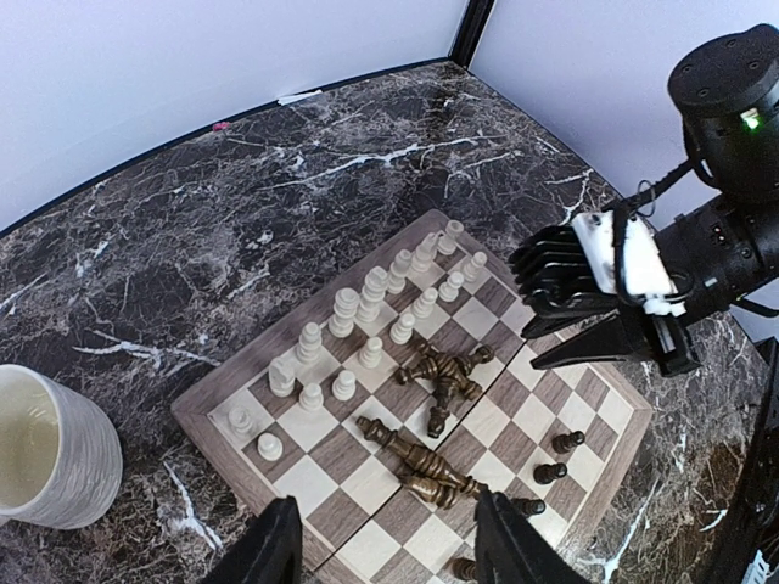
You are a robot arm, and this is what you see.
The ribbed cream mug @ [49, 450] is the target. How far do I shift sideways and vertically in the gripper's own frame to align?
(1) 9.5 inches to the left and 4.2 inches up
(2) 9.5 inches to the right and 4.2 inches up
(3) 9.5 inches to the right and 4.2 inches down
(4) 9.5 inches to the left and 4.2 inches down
4
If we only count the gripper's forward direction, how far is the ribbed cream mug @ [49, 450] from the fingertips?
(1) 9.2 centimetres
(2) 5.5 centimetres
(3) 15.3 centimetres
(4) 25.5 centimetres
1
